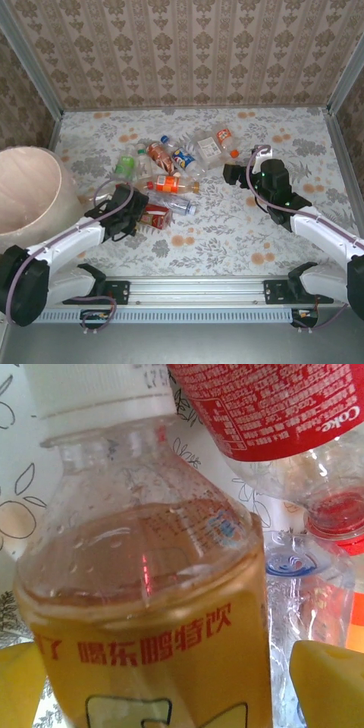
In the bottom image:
where's the red-labelled Coke bottle at (280, 409) from the tool tip, lateral vertical and depth
A. 1 inch right; 3 inches down; 1 inch forward
B. 1 inch right; 3 inches up; 1 inch forward
C. 1 inch left; 3 inches down; 1 inch forward
D. 1 inch left; 3 inches up; 1 inch forward
-> B. 1 inch right; 3 inches up; 1 inch forward
Figure out if the end effector must move up or down in its own image frame to point at the yellow-labelled bottle at (152, 614).
A. down
B. up
-> B. up
